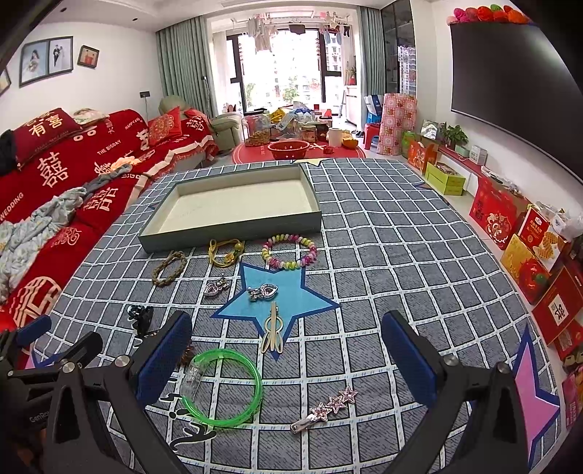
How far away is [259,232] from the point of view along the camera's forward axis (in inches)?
12.52

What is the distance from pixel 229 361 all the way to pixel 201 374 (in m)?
0.031

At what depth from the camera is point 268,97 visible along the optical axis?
3916mm

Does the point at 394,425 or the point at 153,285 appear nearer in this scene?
the point at 394,425

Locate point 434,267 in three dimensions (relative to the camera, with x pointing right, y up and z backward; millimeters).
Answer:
(201, -24, -254)

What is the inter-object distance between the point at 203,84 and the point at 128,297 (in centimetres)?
353.8

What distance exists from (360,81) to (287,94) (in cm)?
185.6

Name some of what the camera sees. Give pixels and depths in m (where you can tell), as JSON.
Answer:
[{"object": "green bangle", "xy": [222, 386]}, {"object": "star hair clip", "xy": [328, 405], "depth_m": 0.147}, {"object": "pale hairpin", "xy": [273, 332], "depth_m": 0.208}, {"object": "bead bracelet", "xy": [289, 251]}]

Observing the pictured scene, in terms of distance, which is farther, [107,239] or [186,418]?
[107,239]

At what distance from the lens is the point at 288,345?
0.199m

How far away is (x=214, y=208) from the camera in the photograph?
0.407 m

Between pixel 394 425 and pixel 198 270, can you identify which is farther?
pixel 198 270

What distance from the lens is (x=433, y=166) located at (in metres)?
1.603

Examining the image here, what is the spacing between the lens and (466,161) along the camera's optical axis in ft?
4.652

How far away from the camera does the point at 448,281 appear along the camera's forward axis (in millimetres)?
233

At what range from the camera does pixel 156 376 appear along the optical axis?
64mm

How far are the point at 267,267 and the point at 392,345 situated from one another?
209 millimetres

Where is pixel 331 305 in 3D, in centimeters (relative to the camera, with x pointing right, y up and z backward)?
(4.9, -6.0, -23.0)
